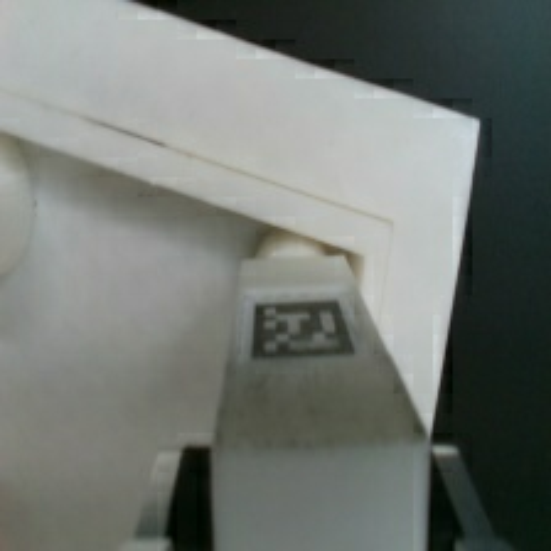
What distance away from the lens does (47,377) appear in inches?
6.20

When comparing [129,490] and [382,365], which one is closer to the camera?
[382,365]

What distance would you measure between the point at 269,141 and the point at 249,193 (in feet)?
0.03

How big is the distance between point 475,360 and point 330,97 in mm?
85

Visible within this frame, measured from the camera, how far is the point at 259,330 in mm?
84

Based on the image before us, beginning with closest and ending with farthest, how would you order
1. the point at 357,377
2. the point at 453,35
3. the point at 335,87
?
the point at 357,377 < the point at 335,87 < the point at 453,35

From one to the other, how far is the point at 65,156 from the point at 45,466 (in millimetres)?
74

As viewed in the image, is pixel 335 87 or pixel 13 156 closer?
pixel 335 87

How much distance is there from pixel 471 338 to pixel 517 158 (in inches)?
1.57

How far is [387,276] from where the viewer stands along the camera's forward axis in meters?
0.12

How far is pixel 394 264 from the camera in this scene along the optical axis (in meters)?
0.12

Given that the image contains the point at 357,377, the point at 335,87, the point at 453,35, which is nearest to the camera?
the point at 357,377

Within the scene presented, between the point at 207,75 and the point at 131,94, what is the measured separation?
2.3 cm

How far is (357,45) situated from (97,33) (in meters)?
0.08

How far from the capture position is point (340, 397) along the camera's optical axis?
67 millimetres

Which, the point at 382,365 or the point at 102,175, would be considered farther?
the point at 102,175

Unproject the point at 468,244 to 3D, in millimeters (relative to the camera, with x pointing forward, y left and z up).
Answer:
(144, -70, 5)

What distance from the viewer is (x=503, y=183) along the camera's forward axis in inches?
5.54

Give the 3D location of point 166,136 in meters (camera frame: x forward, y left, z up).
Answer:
(0.116, 0.034, 0.023)

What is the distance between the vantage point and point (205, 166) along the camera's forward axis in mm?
116

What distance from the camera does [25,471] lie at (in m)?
0.16

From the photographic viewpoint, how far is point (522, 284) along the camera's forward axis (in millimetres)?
145

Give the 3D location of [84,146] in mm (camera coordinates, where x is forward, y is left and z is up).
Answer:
(118, 59, 21)
